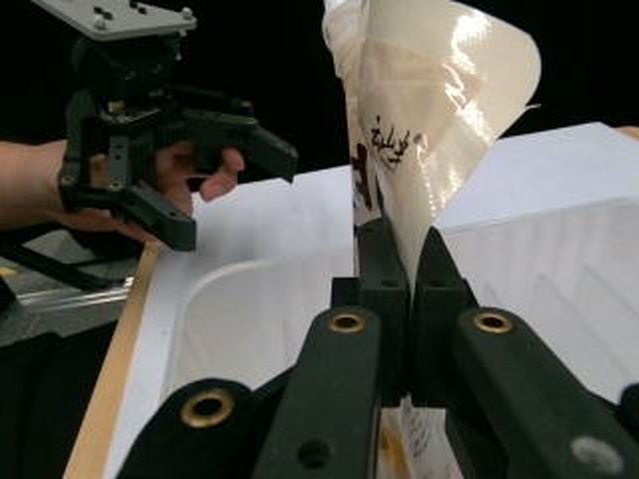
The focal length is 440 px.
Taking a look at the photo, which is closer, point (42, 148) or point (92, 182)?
point (92, 182)

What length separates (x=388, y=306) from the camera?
8.1 cm

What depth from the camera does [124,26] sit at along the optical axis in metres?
0.23

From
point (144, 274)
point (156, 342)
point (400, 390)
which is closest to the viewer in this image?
point (400, 390)

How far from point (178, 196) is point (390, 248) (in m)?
0.26

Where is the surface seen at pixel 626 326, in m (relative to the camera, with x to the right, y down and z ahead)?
(0.135, 0.038, 0.180)

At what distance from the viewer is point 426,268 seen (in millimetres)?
87

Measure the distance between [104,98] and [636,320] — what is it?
29.7 cm

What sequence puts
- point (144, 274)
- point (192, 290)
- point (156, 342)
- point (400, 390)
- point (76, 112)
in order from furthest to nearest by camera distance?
1. point (144, 274)
2. point (156, 342)
3. point (76, 112)
4. point (192, 290)
5. point (400, 390)

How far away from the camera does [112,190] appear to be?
230 millimetres

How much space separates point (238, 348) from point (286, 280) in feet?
0.13

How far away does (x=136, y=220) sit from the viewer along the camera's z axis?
0.24 metres

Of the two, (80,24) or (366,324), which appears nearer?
(366,324)

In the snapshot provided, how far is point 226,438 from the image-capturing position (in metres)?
0.05

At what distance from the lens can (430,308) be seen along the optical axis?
80 mm

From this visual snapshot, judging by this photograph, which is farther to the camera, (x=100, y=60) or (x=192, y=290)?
(x=100, y=60)

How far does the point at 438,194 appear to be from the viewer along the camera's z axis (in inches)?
3.24

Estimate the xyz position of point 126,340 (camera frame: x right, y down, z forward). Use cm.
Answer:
(-13.7, 7.2, 32.3)

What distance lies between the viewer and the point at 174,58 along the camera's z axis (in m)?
0.27

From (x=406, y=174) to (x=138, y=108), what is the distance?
0.763 feet

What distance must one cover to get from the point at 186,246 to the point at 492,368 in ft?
0.64

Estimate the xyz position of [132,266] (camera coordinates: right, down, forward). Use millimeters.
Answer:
(-587, 86, 1427)
